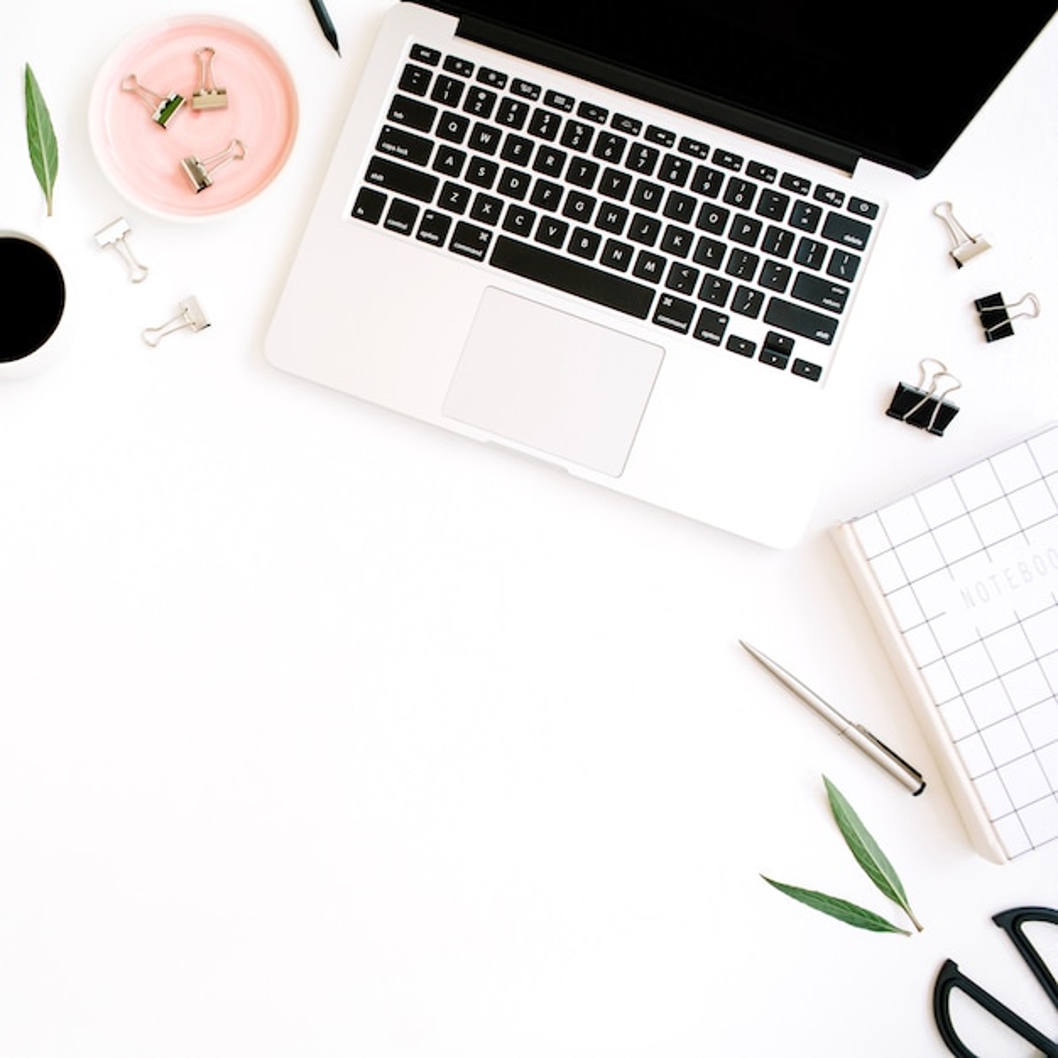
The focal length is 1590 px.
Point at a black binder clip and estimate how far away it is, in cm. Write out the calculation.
Position in the image: (927, 399)
Edges: (908, 423), (948, 370)
Size in pixels = sqrt((948 - 908)**2 + (423 - 370)**2) = 66 px
Physical size ~ 3.7 cm
Depth = focal length * physical size / size in pixels = 1590 * 3.7 / 66 = 89.1 cm
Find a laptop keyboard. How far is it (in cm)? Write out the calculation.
Position in the image: (616, 212)
Edges: (382, 125), (849, 293)
Size in pixels = sqrt((849 - 382)**2 + (293 - 125)**2) = 496 px
Physical size ~ 27.0 cm
Depth = focal length * physical size / size in pixels = 1590 * 27.0 / 496 = 86.6 cm
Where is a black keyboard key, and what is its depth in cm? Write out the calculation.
Position in the image: (573, 278)
Edges: (494, 250), (649, 305)
Size in pixels = sqrt((649 - 494)**2 + (305 - 250)**2) = 164 px
Physical size ~ 9.0 cm
Depth = focal length * physical size / size in pixels = 1590 * 9.0 / 164 = 87.3 cm
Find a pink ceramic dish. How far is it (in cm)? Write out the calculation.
Position in the image: (191, 125)
Edges: (98, 161), (288, 71)
Size in pixels = sqrt((288 - 98)**2 + (161 - 71)**2) = 210 px
Physical size ~ 11.6 cm
Depth = focal length * physical size / size in pixels = 1590 * 11.6 / 210 = 87.8 cm
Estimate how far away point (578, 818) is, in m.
0.909
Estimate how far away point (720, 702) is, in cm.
90.7
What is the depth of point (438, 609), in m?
0.907
